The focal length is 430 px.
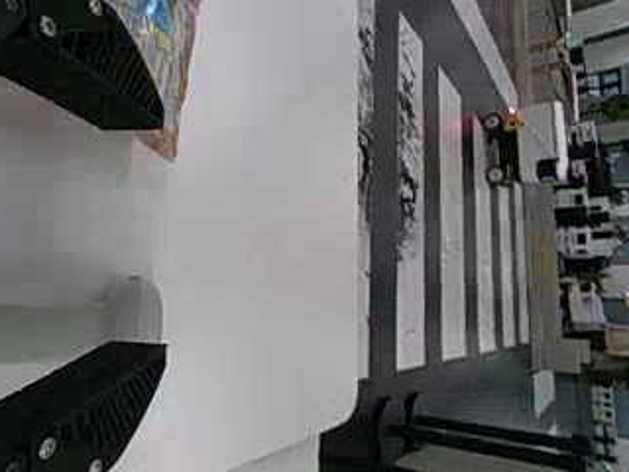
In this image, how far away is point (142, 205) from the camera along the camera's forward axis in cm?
34.0

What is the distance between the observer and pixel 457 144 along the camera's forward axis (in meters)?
3.575

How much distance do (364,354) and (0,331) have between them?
1.964 meters

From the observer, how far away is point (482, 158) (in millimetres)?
4244

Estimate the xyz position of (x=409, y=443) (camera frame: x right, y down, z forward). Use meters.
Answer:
(0.545, 1.189, 2.431)

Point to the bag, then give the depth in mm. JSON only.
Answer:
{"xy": [181, 67], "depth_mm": 322}

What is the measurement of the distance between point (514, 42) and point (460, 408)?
5469 mm

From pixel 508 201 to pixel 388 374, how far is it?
141.68 inches

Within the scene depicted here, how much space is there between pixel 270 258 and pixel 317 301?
3.85 inches

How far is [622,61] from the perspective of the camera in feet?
42.036

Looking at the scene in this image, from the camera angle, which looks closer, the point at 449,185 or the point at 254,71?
the point at 254,71

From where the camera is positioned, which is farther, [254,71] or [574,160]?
[574,160]

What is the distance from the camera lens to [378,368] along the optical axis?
2200mm

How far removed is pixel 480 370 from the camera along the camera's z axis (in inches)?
145.57

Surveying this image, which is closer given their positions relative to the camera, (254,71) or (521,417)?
(254,71)

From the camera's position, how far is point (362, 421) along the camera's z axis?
2.042 metres

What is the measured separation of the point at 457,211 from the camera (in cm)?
344.7

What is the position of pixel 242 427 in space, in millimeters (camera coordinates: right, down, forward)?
(-69, 184, 408)
